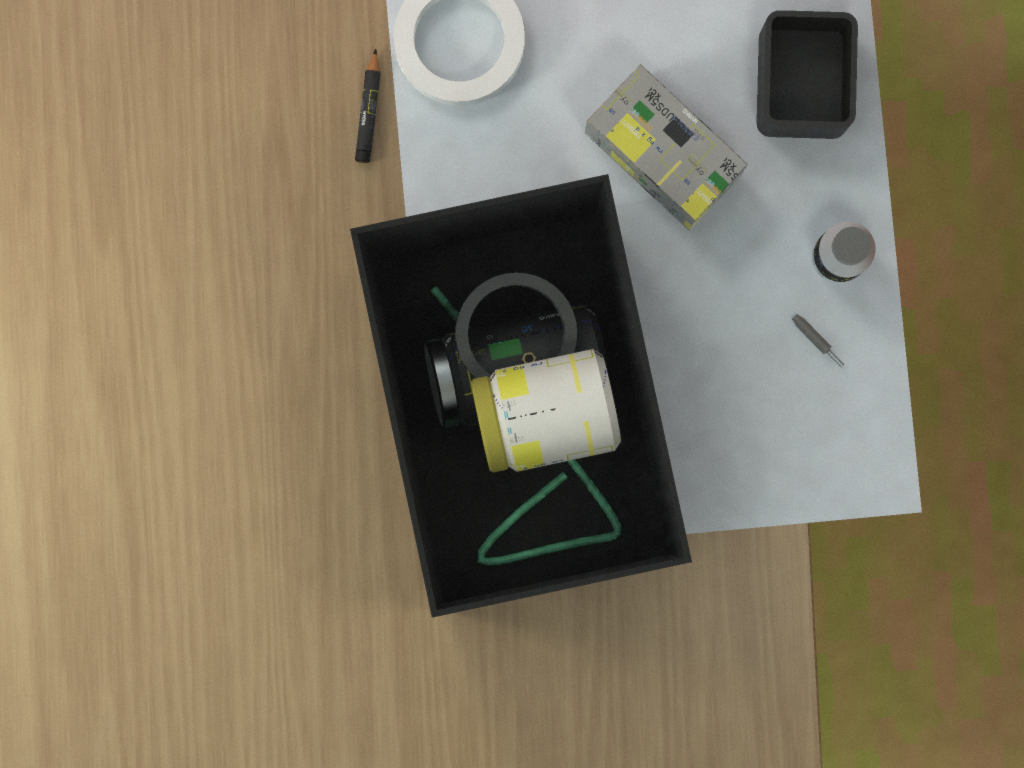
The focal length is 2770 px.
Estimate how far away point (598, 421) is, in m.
2.090
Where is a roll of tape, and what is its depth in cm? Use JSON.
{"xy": [461, 88], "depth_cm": 230.2}
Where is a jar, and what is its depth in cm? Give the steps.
Location: (546, 412)
Edges: (480, 426), (612, 397)
Apparent span = √((612 − 480)² + (426 − 397)²) = 135 px
Actual span ≈ 10.2 cm
Depth = focal length × actual span / apparent span = 2770 × 10.2 / 135 = 209.3 cm
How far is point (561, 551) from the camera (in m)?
2.303
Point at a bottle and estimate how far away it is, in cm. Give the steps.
Location: (843, 252)
Edges: (824, 233), (862, 271)
Apparent span = √((862 − 824)² + (271 − 233)²) = 54 px
Actual span ≈ 4.4 cm
Depth = focal length × actual span / apparent span = 2770 × 4.4 / 54 = 225.7 cm
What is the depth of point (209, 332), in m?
2.316
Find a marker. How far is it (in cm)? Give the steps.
Location: (368, 111)
Edges: (362, 162), (375, 49)
Apparent span = √((375 − 362)² + (162 − 49)²) = 114 px
Actual span ≈ 9.6 cm
Depth = focal length × actual span / apparent span = 2770 × 9.6 / 114 = 233.3 cm
